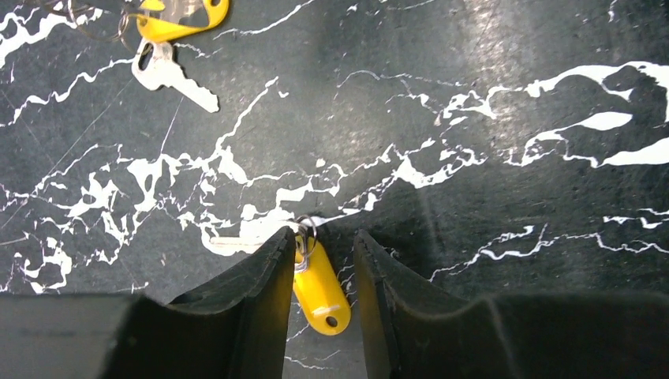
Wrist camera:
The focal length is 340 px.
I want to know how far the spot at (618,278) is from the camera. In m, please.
About 0.13 metres.
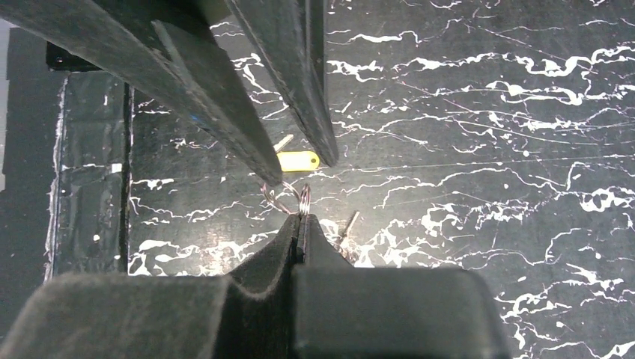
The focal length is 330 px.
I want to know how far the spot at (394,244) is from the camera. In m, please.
About 0.35 metres.
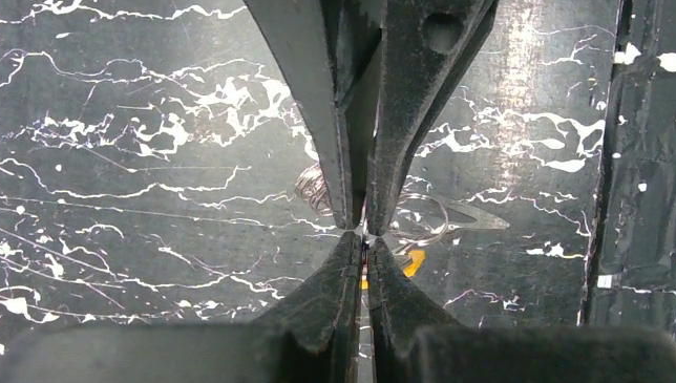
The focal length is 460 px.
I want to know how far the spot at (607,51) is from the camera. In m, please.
About 0.31 metres.
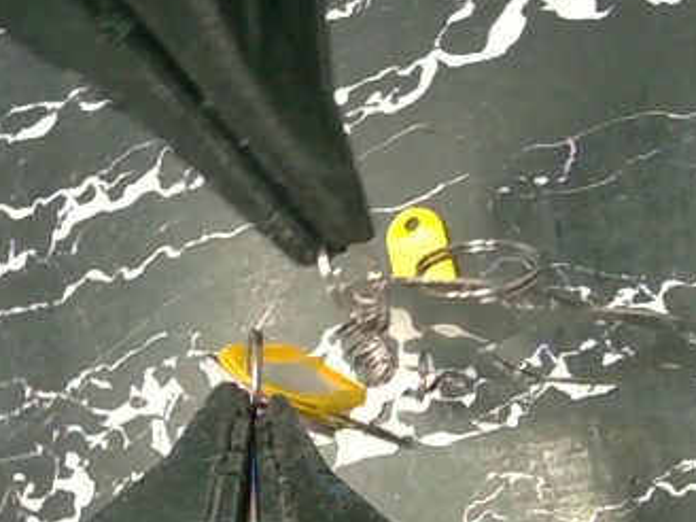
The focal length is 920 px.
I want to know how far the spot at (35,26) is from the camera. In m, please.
About 0.13 metres.
